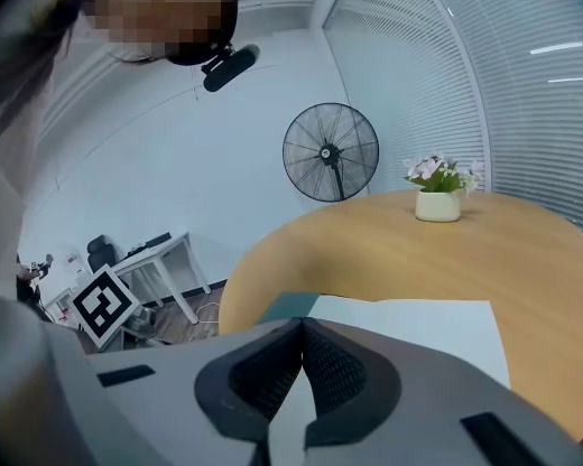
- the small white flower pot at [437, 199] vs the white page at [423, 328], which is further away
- the small white flower pot
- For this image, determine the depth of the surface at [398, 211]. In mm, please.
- 510 millimetres
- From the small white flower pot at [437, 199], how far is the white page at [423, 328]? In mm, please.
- 356 millimetres
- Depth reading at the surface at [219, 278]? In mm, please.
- 1891 millimetres
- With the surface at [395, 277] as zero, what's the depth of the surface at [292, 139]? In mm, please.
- 1039 millimetres
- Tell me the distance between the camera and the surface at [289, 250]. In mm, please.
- 467 millimetres
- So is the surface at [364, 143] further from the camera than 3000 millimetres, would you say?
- no
